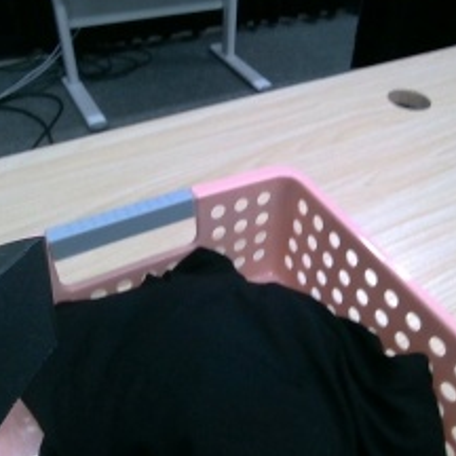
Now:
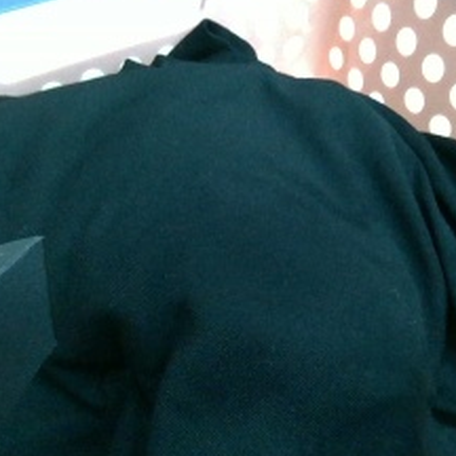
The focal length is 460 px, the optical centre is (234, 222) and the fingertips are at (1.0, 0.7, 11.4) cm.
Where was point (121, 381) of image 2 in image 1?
out of view
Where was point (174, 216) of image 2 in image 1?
[178, 383]
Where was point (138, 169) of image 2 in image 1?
[157, 352]
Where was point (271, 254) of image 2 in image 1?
[238, 407]
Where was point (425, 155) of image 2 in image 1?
[342, 335]
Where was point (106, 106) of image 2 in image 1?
[135, 309]
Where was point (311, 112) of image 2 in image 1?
[265, 309]
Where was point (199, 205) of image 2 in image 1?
[194, 376]
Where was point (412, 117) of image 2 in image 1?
[338, 307]
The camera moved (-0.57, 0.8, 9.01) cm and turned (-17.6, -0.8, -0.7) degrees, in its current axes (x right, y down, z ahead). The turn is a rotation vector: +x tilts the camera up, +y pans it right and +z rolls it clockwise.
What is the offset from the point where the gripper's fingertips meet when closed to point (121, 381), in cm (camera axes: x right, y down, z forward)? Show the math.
Match in image 1: out of view, so can't triangulate
Estimated depth ~ 12.2 cm
Right of the camera = (x - centre x) * depth / focal length = (121 - 234) * 12.2 / 460 = -3.0 cm
Down from the camera = (y - centre y) * depth / focal length = (381 - 222) * 12.2 / 460 = 4.2 cm
Offset = (right, down, depth) - fingertips = (-3.0, 4.2, 12.2) - (1.0, 0.7, 11.4) = (-4.0, 3.5, 0.8) cm
Is that point where the fingertips would close? no
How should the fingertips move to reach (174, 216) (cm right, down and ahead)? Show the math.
Match in image 1: (178, 383)
Lens distortion: small, but the parallax is too slight for a reliable depth
Estimated depth ~ 12.2 cm
Right of the camera = (x - centre x) * depth / focal length = (174 - 234) * 12.2 / 460 = -1.6 cm
Down from the camera = (y - centre y) * depth / focal length = (216 - 222) * 12.2 / 460 = -0.2 cm
Offset = (right, down, depth) - fingertips = (-1.6, -0.2, 12.2) - (1.0, 0.7, 11.4) = (-2.6, -0.9, 0.8) cm
Is that point where the fingertips would close? maybe
